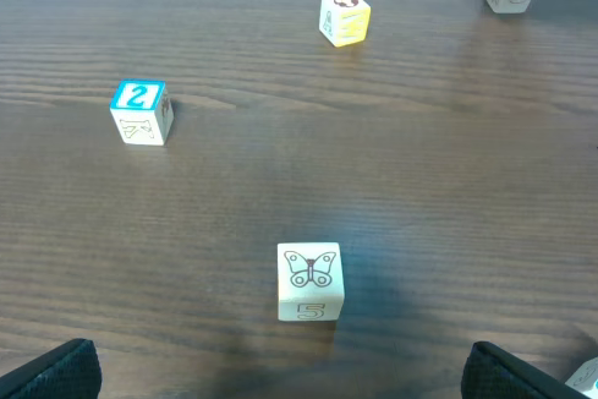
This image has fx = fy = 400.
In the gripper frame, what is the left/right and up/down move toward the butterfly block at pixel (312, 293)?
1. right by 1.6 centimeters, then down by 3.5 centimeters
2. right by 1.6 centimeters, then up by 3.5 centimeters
1. right by 1.6 centimeters, then down by 3.5 centimeters
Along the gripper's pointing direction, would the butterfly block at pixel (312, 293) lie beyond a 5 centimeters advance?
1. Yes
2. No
1. Yes
